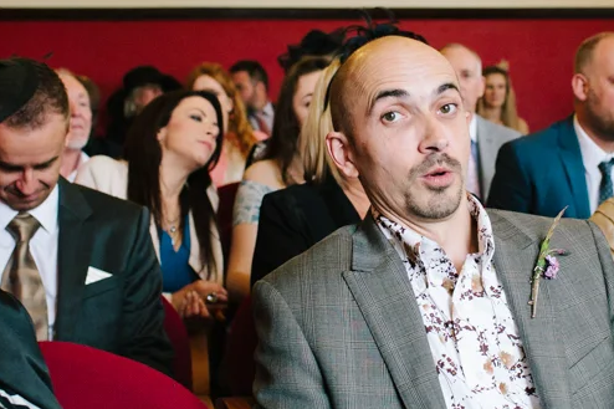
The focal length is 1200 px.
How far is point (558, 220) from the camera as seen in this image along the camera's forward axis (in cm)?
199

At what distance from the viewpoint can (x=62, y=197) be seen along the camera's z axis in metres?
2.76

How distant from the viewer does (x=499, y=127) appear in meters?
4.44

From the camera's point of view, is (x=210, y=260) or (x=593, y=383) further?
(x=210, y=260)

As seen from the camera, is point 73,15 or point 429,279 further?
point 73,15

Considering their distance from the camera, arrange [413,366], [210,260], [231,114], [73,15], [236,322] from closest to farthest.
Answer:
[413,366], [236,322], [210,260], [231,114], [73,15]

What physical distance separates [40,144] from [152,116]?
1.37 m

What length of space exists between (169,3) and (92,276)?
6157 millimetres

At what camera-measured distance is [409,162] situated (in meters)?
1.89

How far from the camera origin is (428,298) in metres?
1.90

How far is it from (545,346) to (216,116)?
7.49 feet

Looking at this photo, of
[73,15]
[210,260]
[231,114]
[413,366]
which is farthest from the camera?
[73,15]

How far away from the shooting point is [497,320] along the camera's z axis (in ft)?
6.24

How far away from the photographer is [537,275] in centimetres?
191

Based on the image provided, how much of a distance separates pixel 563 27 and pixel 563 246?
23.9ft

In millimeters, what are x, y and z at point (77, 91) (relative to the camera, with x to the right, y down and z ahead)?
(-761, -380, 4109)

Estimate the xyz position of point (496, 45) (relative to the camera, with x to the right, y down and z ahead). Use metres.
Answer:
(1.42, -1.19, 8.89)

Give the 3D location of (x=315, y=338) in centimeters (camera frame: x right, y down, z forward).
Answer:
(1, 20, 183)

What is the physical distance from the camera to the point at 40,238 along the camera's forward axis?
2.73 metres

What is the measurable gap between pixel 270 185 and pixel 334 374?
184 centimetres

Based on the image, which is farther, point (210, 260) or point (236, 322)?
point (210, 260)

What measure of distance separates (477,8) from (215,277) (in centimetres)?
538

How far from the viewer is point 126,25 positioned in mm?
8634
